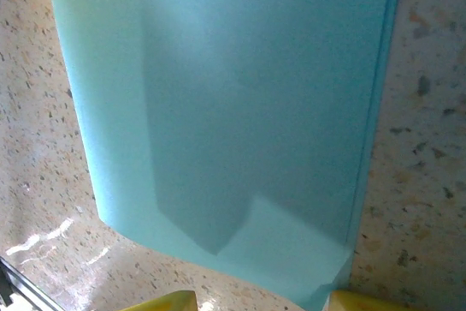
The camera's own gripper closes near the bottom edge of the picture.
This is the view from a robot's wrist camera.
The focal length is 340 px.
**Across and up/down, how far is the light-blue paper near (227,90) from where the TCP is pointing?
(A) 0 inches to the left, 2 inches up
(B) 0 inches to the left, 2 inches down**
(A) 0 inches to the left, 2 inches up

